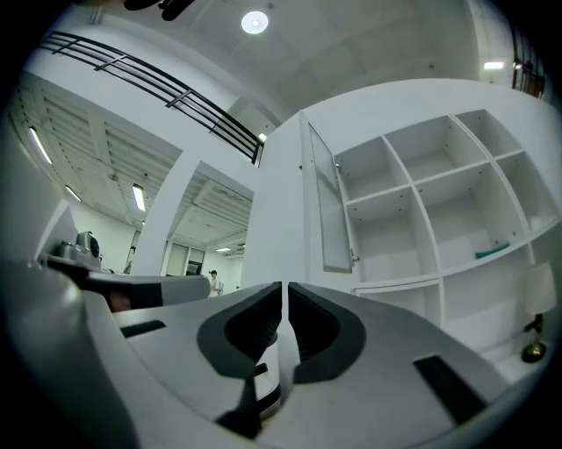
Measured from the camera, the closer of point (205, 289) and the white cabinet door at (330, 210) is point (205, 289).
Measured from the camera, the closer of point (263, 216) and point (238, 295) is point (238, 295).
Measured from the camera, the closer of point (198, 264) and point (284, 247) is point (284, 247).
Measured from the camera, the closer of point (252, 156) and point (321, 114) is point (321, 114).
